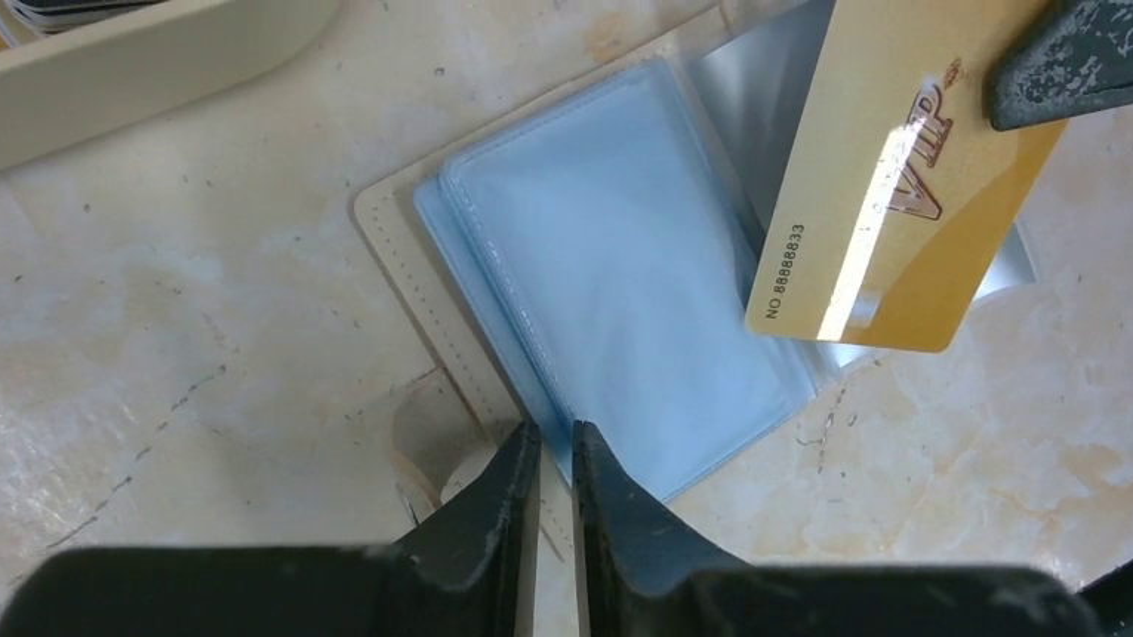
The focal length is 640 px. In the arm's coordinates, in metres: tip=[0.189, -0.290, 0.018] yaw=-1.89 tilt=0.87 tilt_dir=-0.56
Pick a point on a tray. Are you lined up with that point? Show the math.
Tray: pixel (108, 82)
Spot straight below the gripper: (550, 436)
Error right in the picture: about -0.081 m
Error up in the picture: about 0.063 m
Picture right, in the arm's axes = (cos(yaw), sin(yaw)) = (cos(-1.89), sin(-1.89)) = (-0.314, -0.949)
Picture up, in the arm's axes = (-sin(yaw), cos(yaw)) = (0.949, -0.314)
Move = error right * picture right + error up * picture up = -0.081 * (-0.314, -0.949) + 0.063 * (0.949, -0.314) = (0.085, 0.057) m
Goal = tip + move = (0.189, -0.290) + (0.085, 0.057) = (0.274, -0.233) m
Length of the move = sqrt(0.085^2 + 0.057^2) = 0.102 m
Lined up (within 0.02 m)? 0.102 >= 0.02, so no
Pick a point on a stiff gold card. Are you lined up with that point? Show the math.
Stiff gold card: pixel (892, 193)
Spot straight below the gripper: (550, 436)
Error right in the picture: about 0.070 m
Error up in the picture: about 0.056 m
Picture right, in the arm's axes = (cos(yaw), sin(yaw)) = (cos(-1.89), sin(-1.89)) = (-0.314, -0.949)
Picture up, in the arm's axes = (-sin(yaw), cos(yaw)) = (0.949, -0.314)
Move = error right * picture right + error up * picture up = 0.070 * (-0.314, -0.949) + 0.056 * (0.949, -0.314) = (0.031, -0.084) m
Goal = tip + move = (0.189, -0.290) + (0.031, -0.084) = (0.220, -0.374) m
Length of the move = sqrt(0.031^2 + (-0.084)^2) = 0.090 m
Lined up (within 0.02 m)? 0.090 >= 0.02, so no
